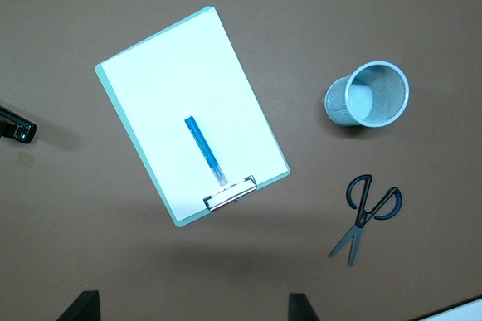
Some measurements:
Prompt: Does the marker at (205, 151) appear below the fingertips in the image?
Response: No.

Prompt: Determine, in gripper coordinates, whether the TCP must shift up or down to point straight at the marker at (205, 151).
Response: Up.

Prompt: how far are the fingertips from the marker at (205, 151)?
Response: 39.4cm.

